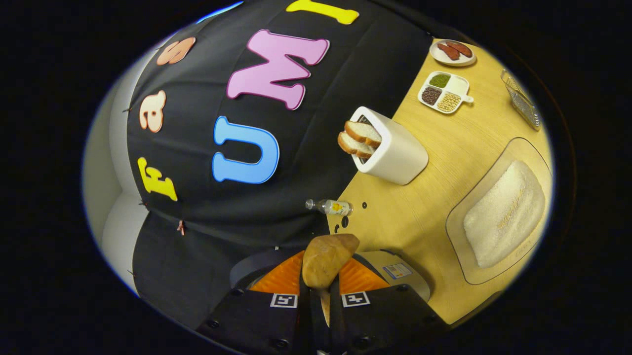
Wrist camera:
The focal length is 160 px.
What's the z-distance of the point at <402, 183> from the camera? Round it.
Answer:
40cm, roughly.
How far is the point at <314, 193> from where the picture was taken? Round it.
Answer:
Estimated at 77cm.
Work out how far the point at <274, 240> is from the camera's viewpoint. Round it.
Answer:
About 81cm from the camera.
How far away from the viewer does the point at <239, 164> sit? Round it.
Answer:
It's 62cm away.
